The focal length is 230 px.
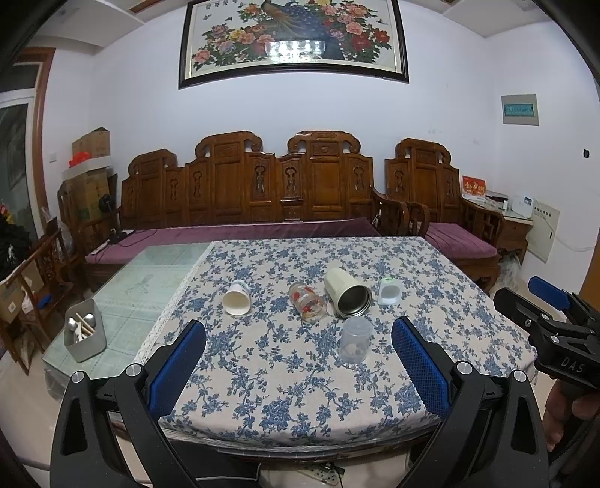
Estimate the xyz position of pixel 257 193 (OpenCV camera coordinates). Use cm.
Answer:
(-29.9, -44.3, 158.9)

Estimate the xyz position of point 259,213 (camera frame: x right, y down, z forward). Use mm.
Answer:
(-286, -296, 1614)

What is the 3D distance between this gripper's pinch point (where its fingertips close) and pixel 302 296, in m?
0.40

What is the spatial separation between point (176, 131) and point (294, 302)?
5.670 feet

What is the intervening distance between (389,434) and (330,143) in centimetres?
164.7

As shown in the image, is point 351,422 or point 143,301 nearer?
point 351,422

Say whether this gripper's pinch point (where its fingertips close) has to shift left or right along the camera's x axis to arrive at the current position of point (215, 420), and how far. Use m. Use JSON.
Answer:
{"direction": "left", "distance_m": 0.141}

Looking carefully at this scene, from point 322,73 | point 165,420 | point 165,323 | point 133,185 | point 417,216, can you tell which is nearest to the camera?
point 165,420

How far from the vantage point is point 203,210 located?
160.9 cm

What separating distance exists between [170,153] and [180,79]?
25.81 inches

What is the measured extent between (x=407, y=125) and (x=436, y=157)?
1.122 feet

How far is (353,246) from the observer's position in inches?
36.48

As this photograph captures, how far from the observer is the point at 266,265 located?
0.79m

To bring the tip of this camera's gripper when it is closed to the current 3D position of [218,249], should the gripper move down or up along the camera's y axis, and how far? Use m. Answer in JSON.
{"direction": "up", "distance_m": 0.059}

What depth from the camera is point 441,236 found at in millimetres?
1244

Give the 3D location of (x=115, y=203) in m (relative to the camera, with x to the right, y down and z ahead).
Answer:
(-1.687, -0.476, 1.579)

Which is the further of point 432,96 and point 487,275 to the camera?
point 432,96

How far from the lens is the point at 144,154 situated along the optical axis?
1485 mm

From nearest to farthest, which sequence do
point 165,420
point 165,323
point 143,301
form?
point 165,420, point 165,323, point 143,301

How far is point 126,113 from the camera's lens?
4.373ft

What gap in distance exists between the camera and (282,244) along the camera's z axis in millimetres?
946

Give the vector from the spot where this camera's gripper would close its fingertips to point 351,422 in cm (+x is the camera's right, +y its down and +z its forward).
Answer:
(8.5, 23.4, 16.4)

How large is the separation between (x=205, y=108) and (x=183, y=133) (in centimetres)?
26.1

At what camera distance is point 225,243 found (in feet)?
3.19

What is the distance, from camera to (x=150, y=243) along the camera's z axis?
1.32 metres

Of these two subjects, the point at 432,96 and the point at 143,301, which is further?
the point at 432,96

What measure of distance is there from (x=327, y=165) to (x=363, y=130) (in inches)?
15.89
